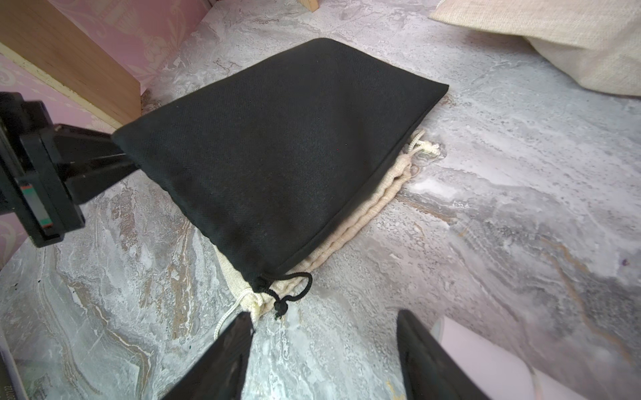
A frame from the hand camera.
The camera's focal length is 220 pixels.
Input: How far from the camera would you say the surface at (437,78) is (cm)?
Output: 25.0 cm
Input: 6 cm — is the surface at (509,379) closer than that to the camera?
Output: No
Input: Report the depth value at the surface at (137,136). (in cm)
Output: 16.7 cm
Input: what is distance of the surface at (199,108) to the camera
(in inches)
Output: 7.3 in
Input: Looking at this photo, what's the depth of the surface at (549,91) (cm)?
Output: 20.4 cm
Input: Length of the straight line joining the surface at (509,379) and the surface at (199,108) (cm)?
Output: 24.9 cm
